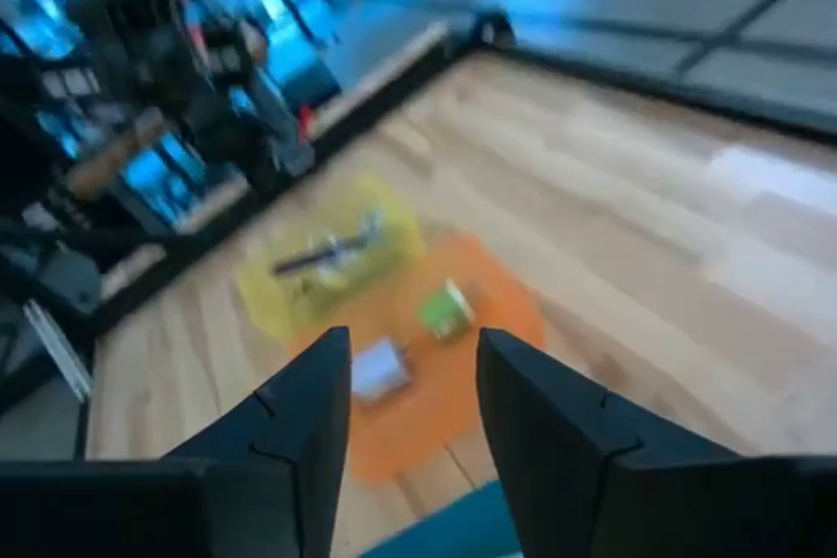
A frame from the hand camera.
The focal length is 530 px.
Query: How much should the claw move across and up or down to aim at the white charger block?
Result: 6 millimetres left / 175 millimetres down.
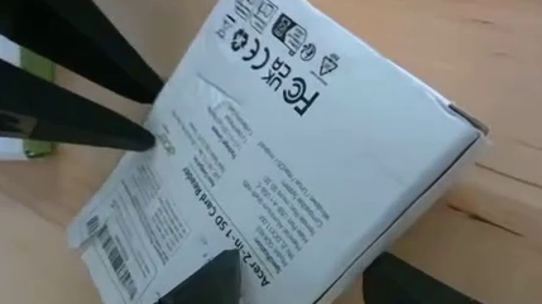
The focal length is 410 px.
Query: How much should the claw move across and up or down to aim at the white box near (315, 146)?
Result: 2 millimetres right / 32 millimetres up.
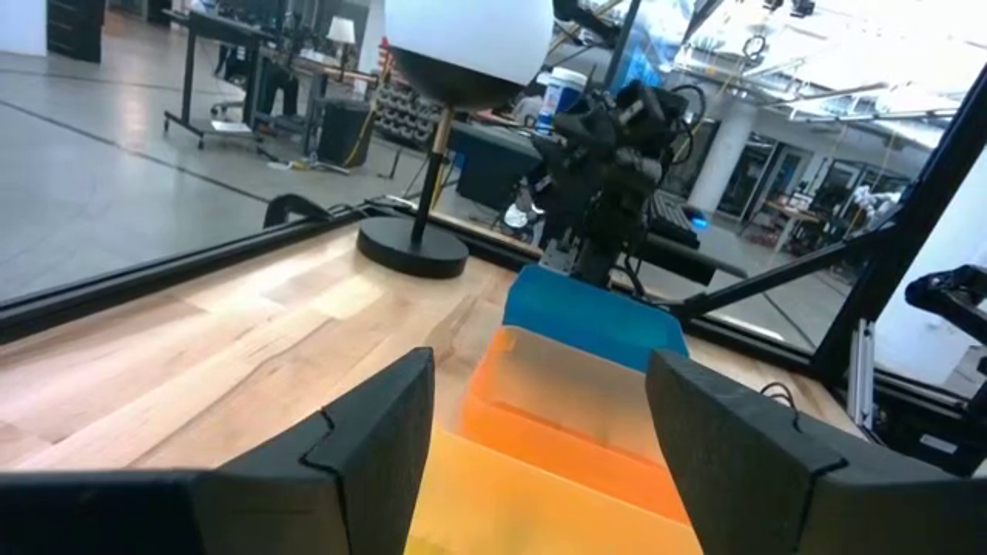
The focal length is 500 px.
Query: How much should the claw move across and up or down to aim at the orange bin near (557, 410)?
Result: 33 millimetres right / 157 millimetres down.
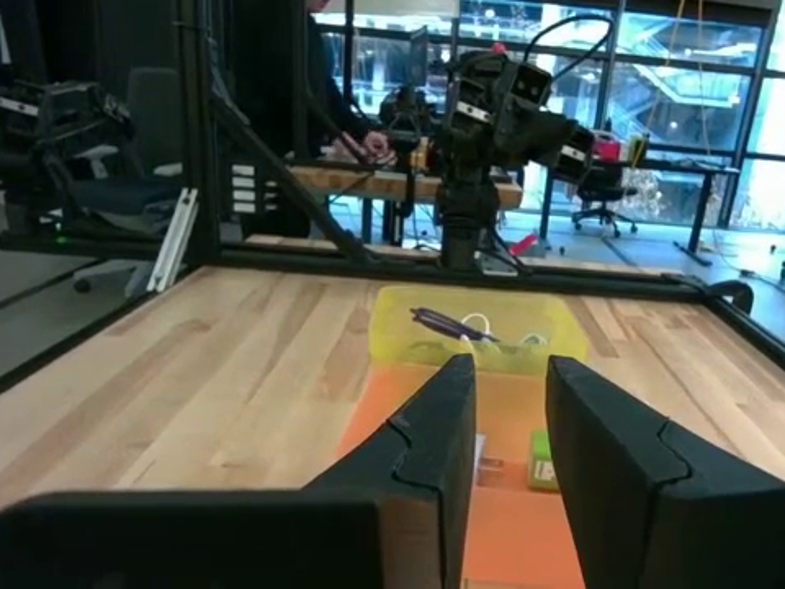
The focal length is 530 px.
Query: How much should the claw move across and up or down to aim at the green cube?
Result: 35 millimetres right / 192 millimetres down.
